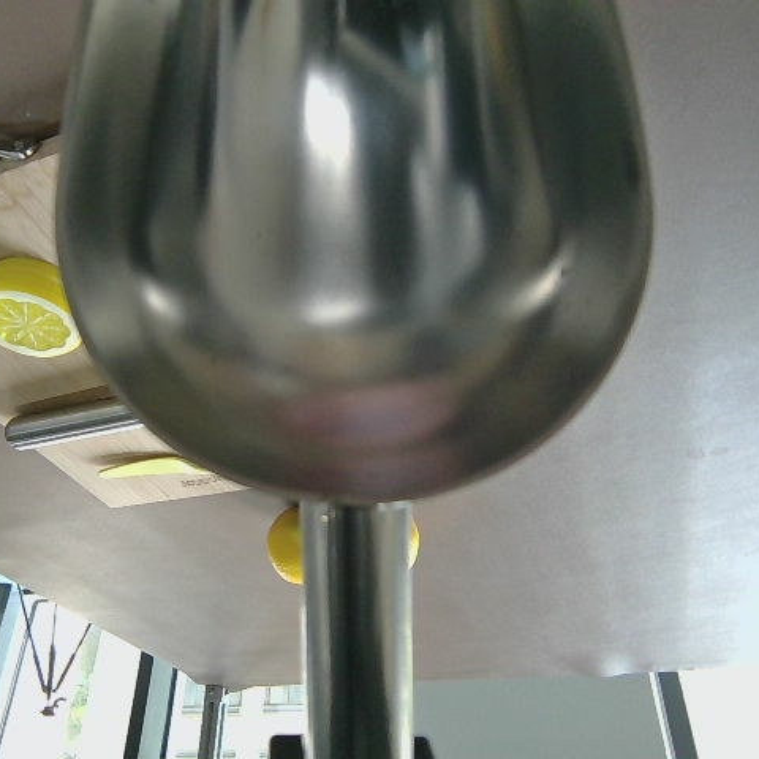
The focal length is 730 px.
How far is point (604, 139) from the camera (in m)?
0.110
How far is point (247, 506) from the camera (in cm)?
65.8
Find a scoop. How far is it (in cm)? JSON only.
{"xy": [353, 228], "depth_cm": 9.9}
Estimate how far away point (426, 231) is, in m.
0.100
